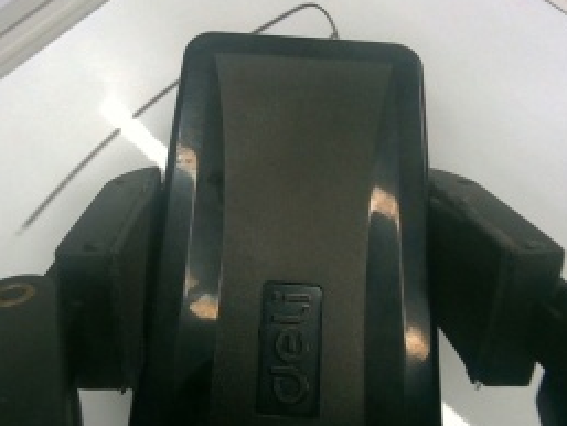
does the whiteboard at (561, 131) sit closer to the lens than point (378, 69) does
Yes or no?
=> No.
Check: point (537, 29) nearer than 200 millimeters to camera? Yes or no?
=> Yes.
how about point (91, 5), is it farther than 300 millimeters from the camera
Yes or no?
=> No.
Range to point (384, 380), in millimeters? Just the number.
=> 75
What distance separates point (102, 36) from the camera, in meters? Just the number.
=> 0.129
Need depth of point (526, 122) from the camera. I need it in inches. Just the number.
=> 5.2
